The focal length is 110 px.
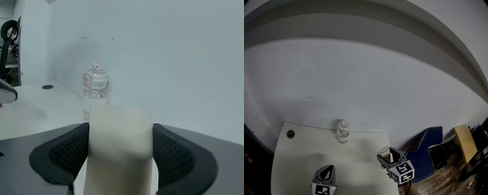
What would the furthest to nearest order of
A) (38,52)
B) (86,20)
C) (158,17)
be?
(38,52), (86,20), (158,17)

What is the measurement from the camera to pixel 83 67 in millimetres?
423

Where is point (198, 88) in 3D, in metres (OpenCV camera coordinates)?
(0.174, -0.013, 0.216)

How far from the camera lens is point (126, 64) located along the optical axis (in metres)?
0.303

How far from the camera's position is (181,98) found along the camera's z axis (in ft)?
0.800

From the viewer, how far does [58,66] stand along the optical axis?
56.9 cm

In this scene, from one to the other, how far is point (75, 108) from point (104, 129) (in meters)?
0.359

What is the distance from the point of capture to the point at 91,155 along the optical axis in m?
0.093

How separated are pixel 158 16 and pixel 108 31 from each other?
16.6 centimetres

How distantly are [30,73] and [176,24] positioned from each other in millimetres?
954

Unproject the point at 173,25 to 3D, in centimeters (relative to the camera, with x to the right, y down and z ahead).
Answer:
(12.2, -16.3, 19.8)

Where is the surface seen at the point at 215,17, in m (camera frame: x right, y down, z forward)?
(0.202, -0.157, 0.141)

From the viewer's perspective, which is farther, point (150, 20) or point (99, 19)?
point (99, 19)

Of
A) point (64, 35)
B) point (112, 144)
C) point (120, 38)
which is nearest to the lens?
point (112, 144)

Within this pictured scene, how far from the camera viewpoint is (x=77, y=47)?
41.7cm

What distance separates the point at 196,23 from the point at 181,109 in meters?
0.207

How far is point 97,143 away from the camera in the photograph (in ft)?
0.305

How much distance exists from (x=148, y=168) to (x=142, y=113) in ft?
0.168

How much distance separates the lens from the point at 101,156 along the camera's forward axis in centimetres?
9.1

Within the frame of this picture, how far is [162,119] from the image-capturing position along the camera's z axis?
0.290 meters

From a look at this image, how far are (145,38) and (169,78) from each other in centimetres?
12.3

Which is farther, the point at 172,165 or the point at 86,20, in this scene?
the point at 86,20

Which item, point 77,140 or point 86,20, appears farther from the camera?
point 86,20
